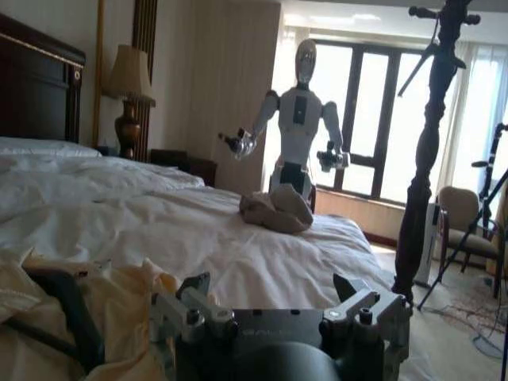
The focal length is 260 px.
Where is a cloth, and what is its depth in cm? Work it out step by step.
Location: (256, 212)
Edges: (245, 221), (306, 203)
Apparent size = sqrt((306 - 245)^2 + (221 - 203)^2) = 64 px
Actual size ≈ 29.2 cm
Distance = focal length * actual size / apparent size = 260 * 29.2 / 64 = 118.6 cm
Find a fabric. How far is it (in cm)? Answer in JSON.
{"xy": [14, 144], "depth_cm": 127.1}
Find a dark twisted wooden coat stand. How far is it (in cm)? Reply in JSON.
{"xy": [452, 16], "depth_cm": 97.4}
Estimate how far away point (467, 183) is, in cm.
376.7
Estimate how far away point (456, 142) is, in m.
3.757
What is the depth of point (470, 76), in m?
3.719
